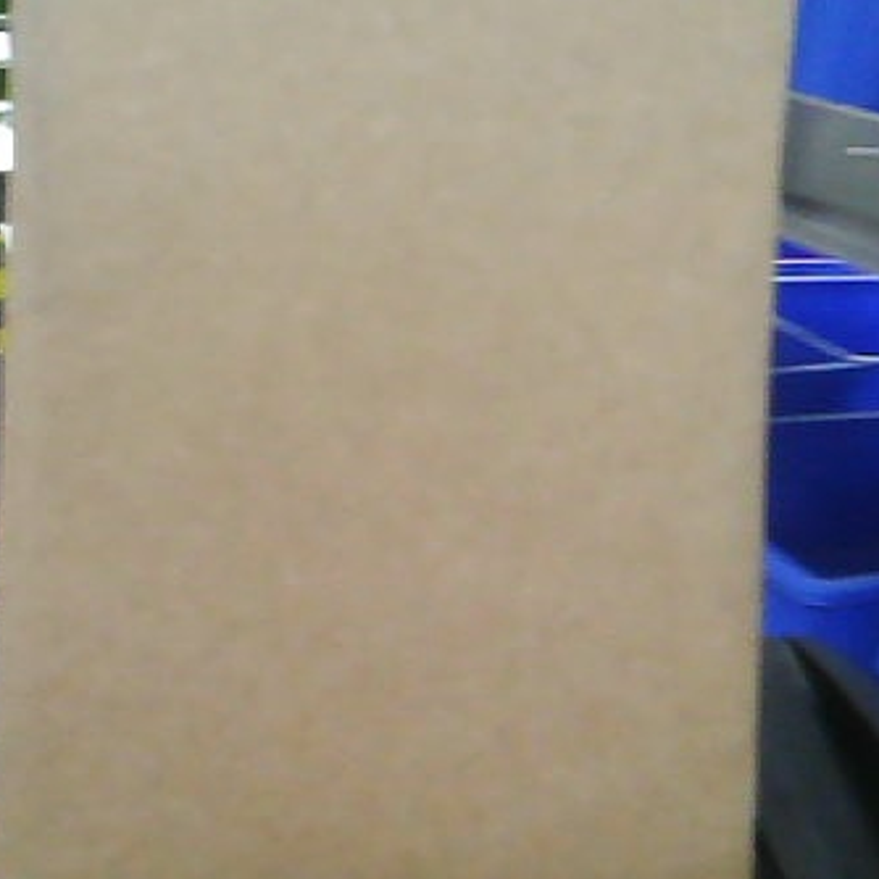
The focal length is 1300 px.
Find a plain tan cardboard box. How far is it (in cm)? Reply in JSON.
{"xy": [396, 393], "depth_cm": 8.3}
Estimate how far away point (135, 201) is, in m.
0.080
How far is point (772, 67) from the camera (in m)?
0.080
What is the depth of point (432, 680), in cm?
8.4
